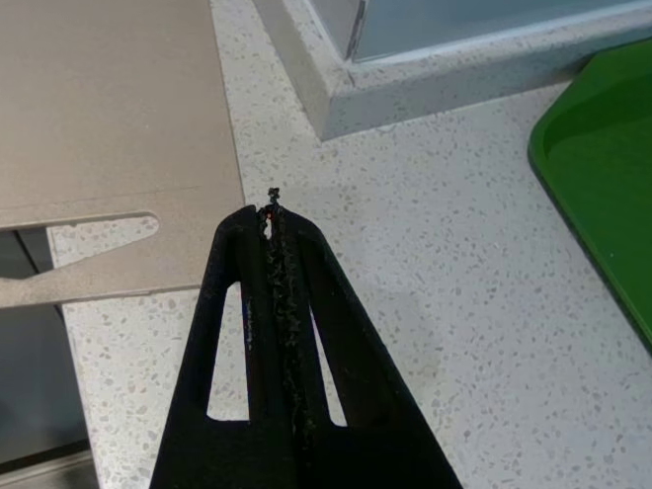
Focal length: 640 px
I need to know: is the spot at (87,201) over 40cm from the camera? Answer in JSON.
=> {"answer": false}
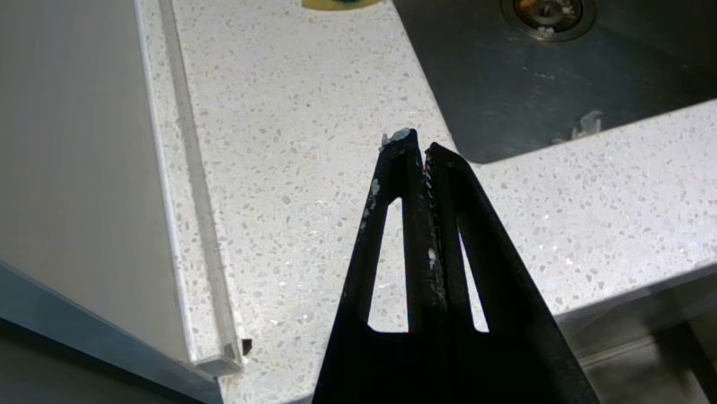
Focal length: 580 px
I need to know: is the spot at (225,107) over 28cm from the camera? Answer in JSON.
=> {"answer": true}
